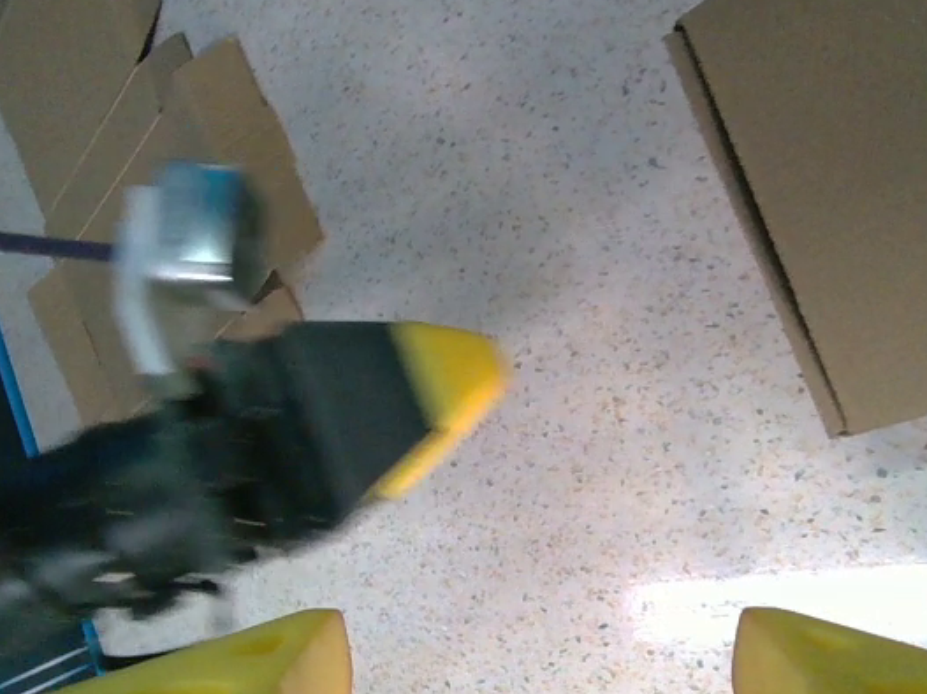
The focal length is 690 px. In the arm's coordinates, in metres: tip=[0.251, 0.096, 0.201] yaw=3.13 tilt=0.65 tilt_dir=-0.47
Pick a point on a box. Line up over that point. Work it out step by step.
Box: at (889, 108)
Going straight down, the gripper lands at: (814, 420)
Gap right in the image ≈ 0.016 m
Gap up in the image ≈ 0.091 m
Image right, in the arm's axes = (cos(yaw), sin(yaw)) = (cos(3.13), sin(3.13)) = (-1.000, 0.012)
Image up, in the arm's axes = (-sin(yaw), cos(yaw)) = (-0.012, -1.000)
Move = gap right * image right + gap up * image up = 0.016 * (-1.000, 0.012) + 0.091 * (-0.012, -1.000) = (-0.017, -0.091) m
Target = tip + move = (0.251, 0.096) + (-0.017, -0.091) = (0.234, 0.005) m
Length of the move = sqrt((-0.017)^2 + (-0.091)^2) = 0.093 m
Already lined up (within 0.02 m)? 0.093 >= 0.02, so no
